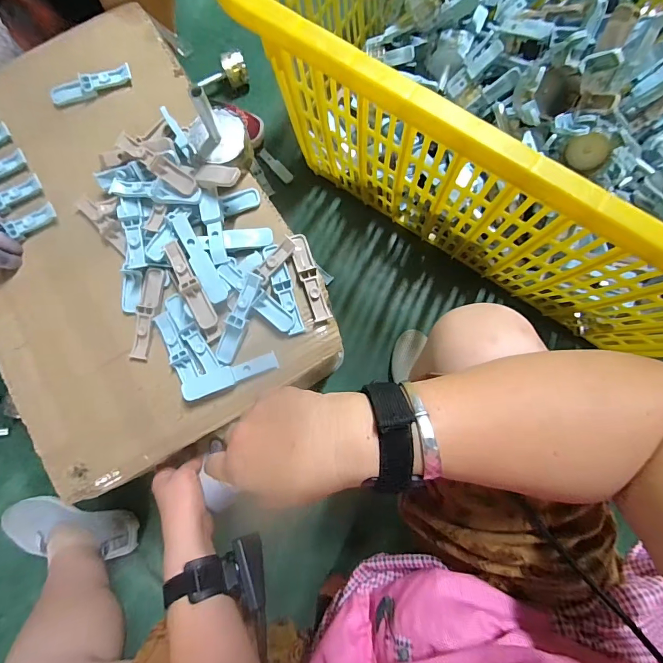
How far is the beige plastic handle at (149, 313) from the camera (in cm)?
42.9
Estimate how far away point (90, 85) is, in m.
0.460
